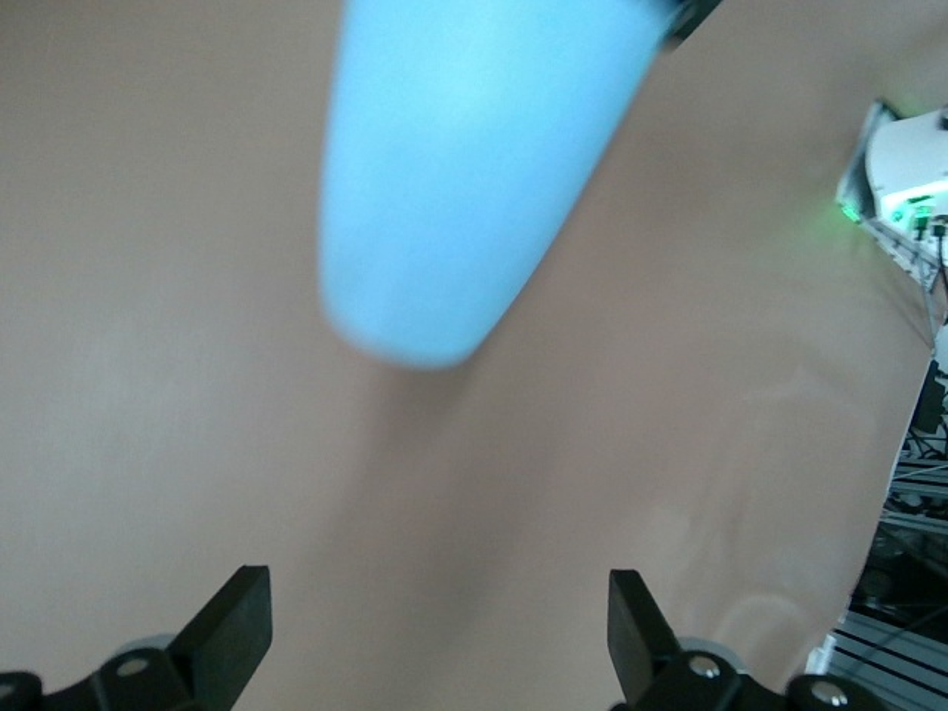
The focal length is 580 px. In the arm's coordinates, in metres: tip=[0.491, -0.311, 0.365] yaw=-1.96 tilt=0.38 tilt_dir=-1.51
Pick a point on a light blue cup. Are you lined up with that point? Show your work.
Light blue cup: pixel (476, 110)
Spot straight below the gripper: (327, 464)
Offset right in the picture ≈ 0.021 m
Offset up in the picture ≈ 0.154 m
Picture right, in the arm's axes = (cos(yaw), sin(yaw)) = (cos(-1.96), sin(-1.96)) = (-0.379, -0.925)
Picture up, in the arm's axes = (-sin(yaw), cos(yaw)) = (0.925, -0.379)
Move = offset right × picture right + offset up × picture up = 0.021 × (-0.379, -0.925) + 0.154 × (0.925, -0.379) = (0.134, -0.078) m
New position = tip + move = (0.491, -0.311) + (0.134, -0.078) = (0.625, -0.389) m
Length of the move = √(0.134² + (-0.078)²) = 0.155 m
Lined up (within 0.02 m)? 0.155 ≥ 0.02, so no
